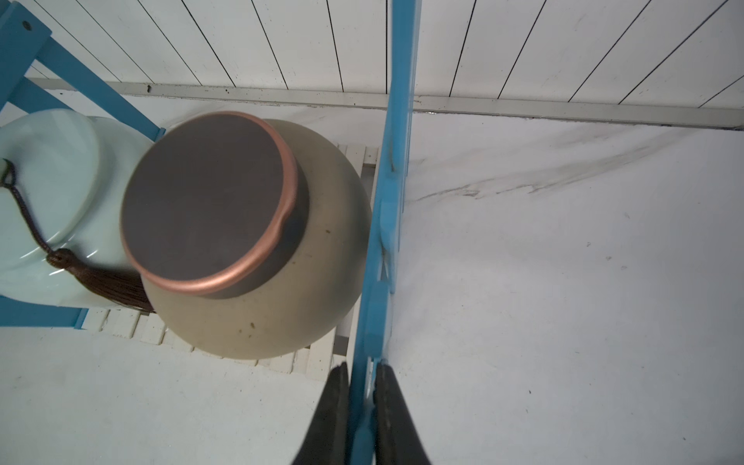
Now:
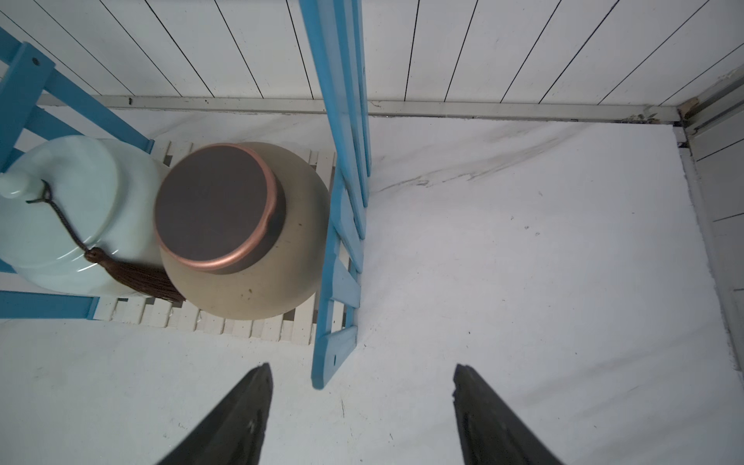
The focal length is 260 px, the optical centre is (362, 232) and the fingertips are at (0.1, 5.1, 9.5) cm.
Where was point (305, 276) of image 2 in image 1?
[330, 306]
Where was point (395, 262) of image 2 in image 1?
[433, 290]
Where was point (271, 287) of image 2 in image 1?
[282, 321]
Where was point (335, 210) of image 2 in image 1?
[383, 212]
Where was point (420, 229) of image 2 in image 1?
[467, 250]
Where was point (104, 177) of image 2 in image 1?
[85, 159]
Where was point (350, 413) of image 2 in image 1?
out of view
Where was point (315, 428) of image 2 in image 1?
out of view
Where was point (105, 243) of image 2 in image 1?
[77, 243]
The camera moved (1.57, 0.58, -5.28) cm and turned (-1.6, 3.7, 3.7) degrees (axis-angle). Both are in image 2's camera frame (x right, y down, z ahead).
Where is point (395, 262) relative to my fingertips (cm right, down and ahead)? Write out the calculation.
Match in image 1: (433, 290)
Lens distortion: small
Without the rotation = (433, 290) rotated by (1.6, -3.7, -3.7) degrees = (418, 278)
Parallax in x = 418 - 395 = 23 px
Pixels from centre = 418 - 362 = 56 px
Depth = (focal length * move right - pixels from centre * move ahead) / parallax = (260 * 1.57 - 56 * (-5.28)) / 23 = (408.2 - (-295.68)) / 23 = 703.88 / 23 = 30.6 cm
Right of the camera ~ 3.9 cm
Down from the camera ~ 3.3 cm
Offset = (right, down, depth) - fingertips = (3.9, 3.3, 30.6) - (0.1, 5.1, 9.5) = (3.8, -1.8, 21.1) cm
Would closing now pinch that exact spot? no
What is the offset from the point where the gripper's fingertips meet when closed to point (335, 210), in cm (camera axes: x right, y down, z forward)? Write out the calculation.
Match in image 1: (383, 212)
Lens distortion: small
Without the rotation = (383, 212) rotated by (1.6, -3.7, -3.7) degrees = (365, 204)
Parallax in x = 365 - 335 = 30 px
Pixels from centre = 365 - 362 = 3 px
Depth = (focal length * move right - pixels from centre * move ahead) / parallax = (260 * 1.57 - 3 * (-5.28)) / 30 = (408.2 - (-15.84)) / 30 = 424.04 / 30 = 14.1 cm
Right of the camera = (x - centre x) * depth / focal length = (335 - 362) * 14.1 / 260 = -1.5 cm
Down from the camera = (y - centre y) * depth / focal length = (210 - 232) * 14.1 / 260 = -1.2 cm
Offset = (right, down, depth) - fingertips = (-1.5, -1.2, 14.1) - (0.1, 5.1, 9.5) = (-1.6, -6.3, 4.6) cm
Would closing now pinch that exact spot? no
